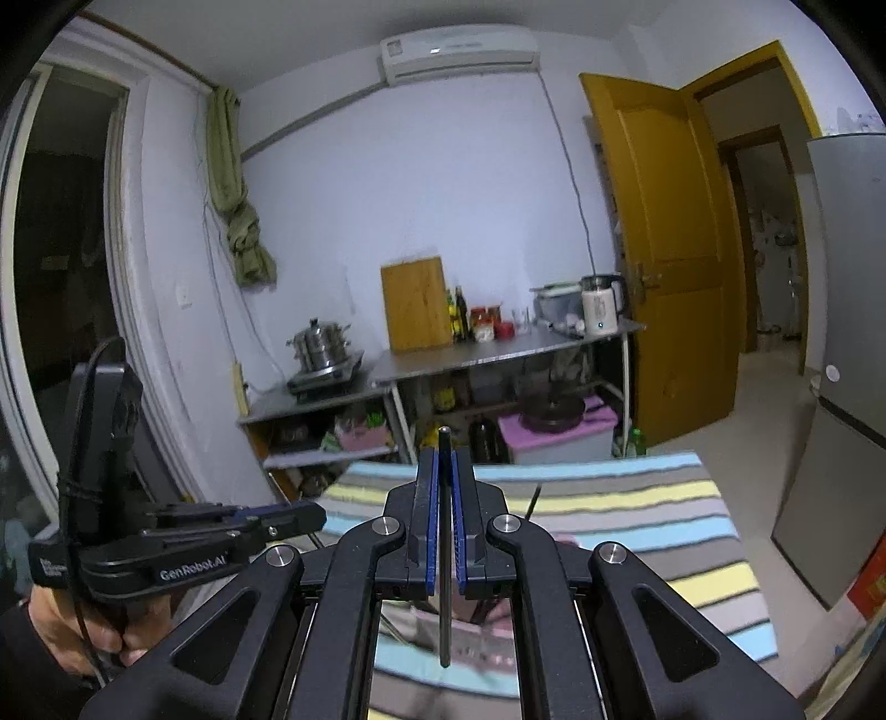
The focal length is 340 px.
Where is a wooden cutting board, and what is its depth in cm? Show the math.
Location: (413, 288)
Edges: (385, 308), (446, 300)
Size in the image = √((446 - 385)² + (308 - 300)²) = 62 px
Physical size ≈ 30.8 cm
Distance = focal length × physical size / size in the image = 340 × 30.8 / 62 = 168.9 cm
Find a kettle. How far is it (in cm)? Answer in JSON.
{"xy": [598, 293], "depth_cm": 124.2}
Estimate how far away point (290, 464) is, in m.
1.42
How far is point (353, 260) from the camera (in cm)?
163.0
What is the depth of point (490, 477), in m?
0.62
